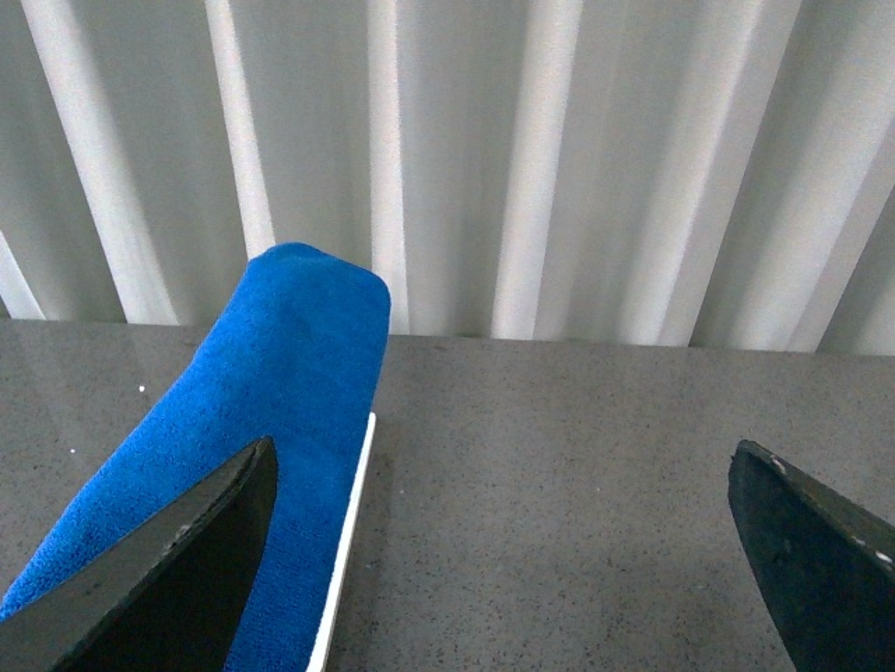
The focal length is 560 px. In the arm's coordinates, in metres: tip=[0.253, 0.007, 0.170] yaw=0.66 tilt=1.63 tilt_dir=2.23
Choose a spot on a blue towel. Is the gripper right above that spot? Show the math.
Blue towel: at (284, 370)
Going straight down, the gripper lands: below the image
Error right in the image ≈ -0.105 m
Error up in the image ≈ 0.212 m
Image right, in the arm's axes = (cos(yaw), sin(yaw)) = (cos(0.66), sin(0.66)) = (0.790, 0.613)
Image up, in the arm's axes = (-sin(yaw), cos(yaw)) = (-0.613, 0.790)
Move = error right × image right + error up × image up = -0.105 × (0.790, 0.613) + 0.212 × (-0.613, 0.790) = (-0.213, 0.103) m
Target = tip + move = (0.253, 0.007) + (-0.213, 0.103) = (0.040, 0.110) m
Length of the move = √((-0.213)² + 0.103²) = 0.237 m
Lined up (within 0.02 m)? 0.237 ≥ 0.02, so no
